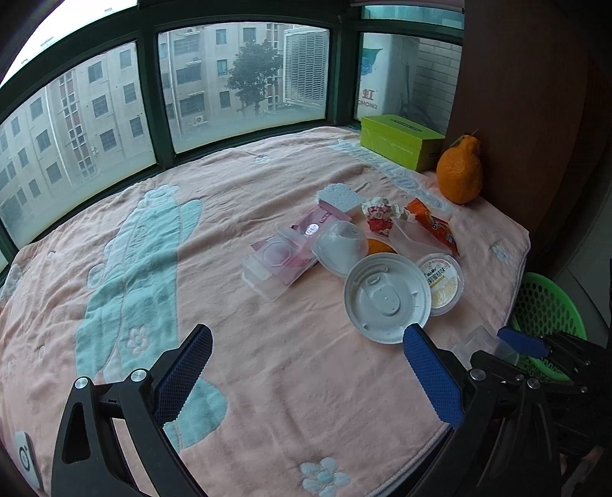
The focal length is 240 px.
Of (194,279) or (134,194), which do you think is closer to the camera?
(194,279)

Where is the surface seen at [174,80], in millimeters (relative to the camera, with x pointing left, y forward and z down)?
(334, 399, -461)

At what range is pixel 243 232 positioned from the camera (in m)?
0.336

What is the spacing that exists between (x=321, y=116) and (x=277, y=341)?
32.83 inches

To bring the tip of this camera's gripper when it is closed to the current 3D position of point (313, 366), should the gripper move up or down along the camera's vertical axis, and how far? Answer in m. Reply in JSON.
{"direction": "down", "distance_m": 0.065}

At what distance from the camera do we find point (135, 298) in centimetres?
24.8

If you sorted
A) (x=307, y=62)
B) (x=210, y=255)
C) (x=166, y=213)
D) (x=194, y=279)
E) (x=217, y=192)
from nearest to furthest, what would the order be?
(x=194, y=279) → (x=210, y=255) → (x=166, y=213) → (x=217, y=192) → (x=307, y=62)

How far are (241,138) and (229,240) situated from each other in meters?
0.465

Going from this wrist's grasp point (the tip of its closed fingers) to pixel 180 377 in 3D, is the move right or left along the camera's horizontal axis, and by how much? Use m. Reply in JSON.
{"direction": "left", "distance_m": 0.048}

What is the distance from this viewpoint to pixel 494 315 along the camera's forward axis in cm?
22.7

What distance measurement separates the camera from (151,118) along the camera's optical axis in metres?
0.410

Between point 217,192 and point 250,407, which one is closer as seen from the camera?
point 250,407

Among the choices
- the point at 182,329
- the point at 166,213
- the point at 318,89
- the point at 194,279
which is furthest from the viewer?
the point at 318,89

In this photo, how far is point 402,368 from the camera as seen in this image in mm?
198

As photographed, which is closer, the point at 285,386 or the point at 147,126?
the point at 285,386

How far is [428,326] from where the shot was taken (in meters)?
0.228

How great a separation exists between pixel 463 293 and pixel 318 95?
0.794 metres

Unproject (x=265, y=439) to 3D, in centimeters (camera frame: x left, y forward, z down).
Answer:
(3.4, 15.4, 15.1)

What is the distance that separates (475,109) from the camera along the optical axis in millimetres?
330

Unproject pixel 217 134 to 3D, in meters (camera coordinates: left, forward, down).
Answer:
(0.260, 0.590, -0.372)

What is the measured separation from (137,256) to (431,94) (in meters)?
1.372

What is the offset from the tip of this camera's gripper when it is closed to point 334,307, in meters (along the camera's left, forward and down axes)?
(-0.032, 0.120, 0.017)

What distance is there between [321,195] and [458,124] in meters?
0.386

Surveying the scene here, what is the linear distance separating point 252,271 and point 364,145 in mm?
536

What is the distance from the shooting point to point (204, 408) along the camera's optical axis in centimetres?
16.9

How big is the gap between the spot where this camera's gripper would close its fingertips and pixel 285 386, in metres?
0.101

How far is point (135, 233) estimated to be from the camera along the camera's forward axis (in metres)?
0.343
